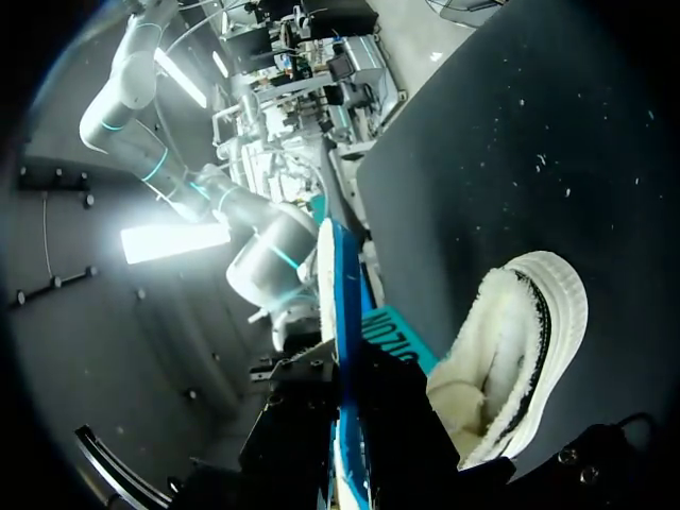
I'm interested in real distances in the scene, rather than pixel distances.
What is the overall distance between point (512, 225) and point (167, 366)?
3.086 m

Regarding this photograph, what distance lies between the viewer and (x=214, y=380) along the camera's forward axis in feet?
8.573

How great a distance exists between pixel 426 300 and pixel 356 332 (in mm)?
300

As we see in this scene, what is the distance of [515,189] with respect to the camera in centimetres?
11.7

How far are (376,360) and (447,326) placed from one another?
25.2 cm

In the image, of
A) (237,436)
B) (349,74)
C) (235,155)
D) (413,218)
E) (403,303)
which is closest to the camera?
(413,218)

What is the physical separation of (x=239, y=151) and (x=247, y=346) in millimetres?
3823

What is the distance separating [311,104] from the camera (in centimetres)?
311.4

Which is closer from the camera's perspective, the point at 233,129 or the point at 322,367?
the point at 322,367

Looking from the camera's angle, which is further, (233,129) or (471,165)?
(233,129)

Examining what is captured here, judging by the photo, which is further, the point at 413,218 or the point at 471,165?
the point at 413,218

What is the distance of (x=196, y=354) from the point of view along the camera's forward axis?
2.421m

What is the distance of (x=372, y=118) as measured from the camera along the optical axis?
1.893 meters

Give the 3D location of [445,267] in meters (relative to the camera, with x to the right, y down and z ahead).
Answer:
(0.124, 0.007, 0.263)

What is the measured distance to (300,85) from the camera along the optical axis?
4.856ft

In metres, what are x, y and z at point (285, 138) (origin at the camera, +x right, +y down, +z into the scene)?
(-0.948, -1.888, 2.998)

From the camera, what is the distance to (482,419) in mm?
104

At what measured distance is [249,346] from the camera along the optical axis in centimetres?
392.0

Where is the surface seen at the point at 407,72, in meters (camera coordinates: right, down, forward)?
(0.418, -1.304, 1.101)

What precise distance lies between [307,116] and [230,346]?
4.148 metres

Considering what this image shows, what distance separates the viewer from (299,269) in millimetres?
365

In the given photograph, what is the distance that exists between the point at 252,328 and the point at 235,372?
114.7 cm

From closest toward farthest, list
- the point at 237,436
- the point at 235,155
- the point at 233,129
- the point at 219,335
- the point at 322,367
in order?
the point at 322,367 < the point at 235,155 < the point at 237,436 < the point at 219,335 < the point at 233,129
